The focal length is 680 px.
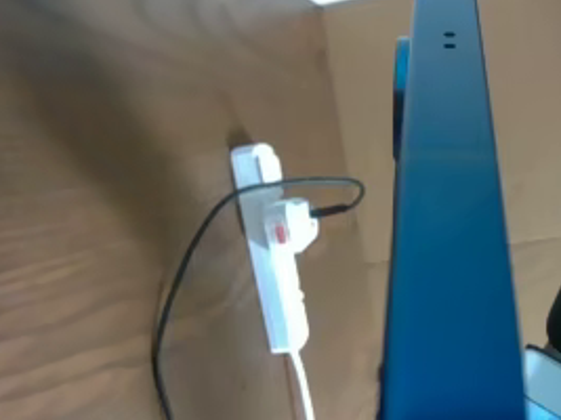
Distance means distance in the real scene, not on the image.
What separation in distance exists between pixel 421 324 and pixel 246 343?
0.580m

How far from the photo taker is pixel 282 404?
2.269 ft

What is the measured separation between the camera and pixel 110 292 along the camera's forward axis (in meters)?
0.469

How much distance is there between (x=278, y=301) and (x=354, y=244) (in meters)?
0.373

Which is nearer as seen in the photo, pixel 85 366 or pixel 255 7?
pixel 85 366

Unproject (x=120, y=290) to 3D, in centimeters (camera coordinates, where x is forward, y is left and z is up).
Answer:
(47.8, 10.1, -5.4)

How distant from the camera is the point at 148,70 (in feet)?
1.840

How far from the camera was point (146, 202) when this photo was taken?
0.527 metres

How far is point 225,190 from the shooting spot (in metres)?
0.657

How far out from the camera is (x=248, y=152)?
0.672 meters

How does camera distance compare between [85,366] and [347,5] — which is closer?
[85,366]

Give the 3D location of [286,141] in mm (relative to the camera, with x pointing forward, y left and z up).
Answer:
(836, -11, 81)

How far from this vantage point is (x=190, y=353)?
1.790ft

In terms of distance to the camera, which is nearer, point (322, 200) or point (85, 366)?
point (85, 366)

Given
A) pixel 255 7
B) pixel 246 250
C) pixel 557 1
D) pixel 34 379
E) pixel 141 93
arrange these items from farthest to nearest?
pixel 557 1, pixel 255 7, pixel 246 250, pixel 141 93, pixel 34 379

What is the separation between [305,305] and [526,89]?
0.462 meters

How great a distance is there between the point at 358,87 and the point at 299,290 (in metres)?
0.463

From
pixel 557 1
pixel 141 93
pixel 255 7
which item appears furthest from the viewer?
pixel 557 1

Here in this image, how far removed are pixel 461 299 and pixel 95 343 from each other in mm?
402

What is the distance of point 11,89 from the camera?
1.373 feet

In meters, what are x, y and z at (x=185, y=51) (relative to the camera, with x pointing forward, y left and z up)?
(0.628, 0.077, 0.137)

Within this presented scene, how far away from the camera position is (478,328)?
0.228ft

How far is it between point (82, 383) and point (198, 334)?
142 mm
